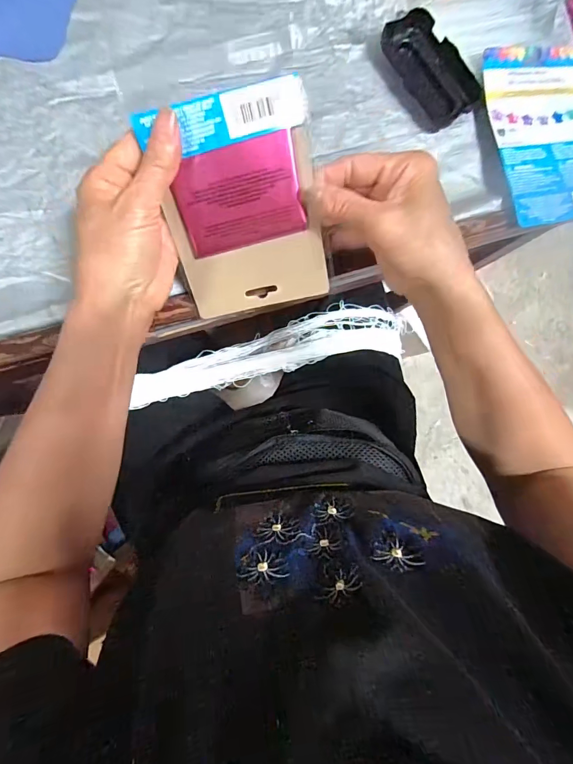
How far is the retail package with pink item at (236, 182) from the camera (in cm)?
28.8
